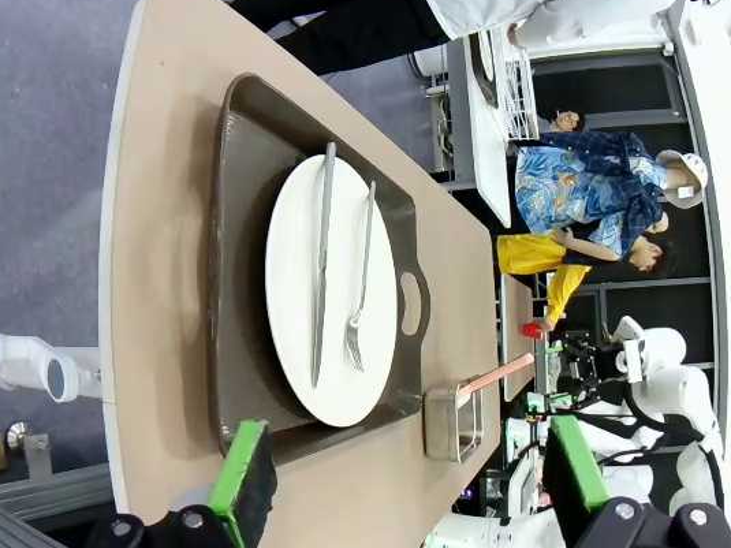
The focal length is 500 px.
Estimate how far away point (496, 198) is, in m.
1.608
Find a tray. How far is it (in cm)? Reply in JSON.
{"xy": [265, 134], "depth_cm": 39.6}
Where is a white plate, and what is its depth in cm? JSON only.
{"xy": [345, 395], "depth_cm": 46.4}
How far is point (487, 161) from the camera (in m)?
1.504
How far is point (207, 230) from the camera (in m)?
0.330
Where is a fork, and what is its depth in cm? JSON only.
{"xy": [351, 334], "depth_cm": 49.3}
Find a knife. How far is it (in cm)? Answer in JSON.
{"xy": [329, 149], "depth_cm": 44.0}
